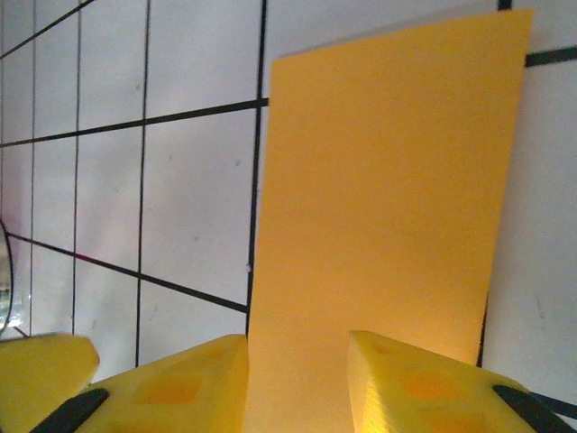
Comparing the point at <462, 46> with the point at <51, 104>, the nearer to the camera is the point at <462, 46>.
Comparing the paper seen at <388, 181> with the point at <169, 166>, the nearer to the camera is the paper seen at <388, 181>.
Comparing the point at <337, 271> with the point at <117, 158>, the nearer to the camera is the point at <337, 271>.
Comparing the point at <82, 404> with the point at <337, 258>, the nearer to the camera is the point at <82, 404>.
